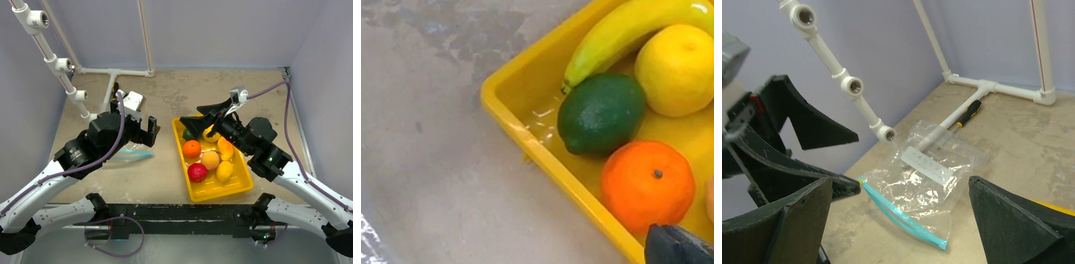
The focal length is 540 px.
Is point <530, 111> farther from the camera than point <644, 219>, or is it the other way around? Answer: Point <530, 111> is the farther one.
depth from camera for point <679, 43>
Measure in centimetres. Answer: Close to 46.0 centimetres.
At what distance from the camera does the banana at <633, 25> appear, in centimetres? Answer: That's 46.9 centimetres.
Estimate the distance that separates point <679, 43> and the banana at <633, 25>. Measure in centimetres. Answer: I get 4.2 centimetres.
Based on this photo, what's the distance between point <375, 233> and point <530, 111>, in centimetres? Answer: Best guess: 18.1 centimetres.
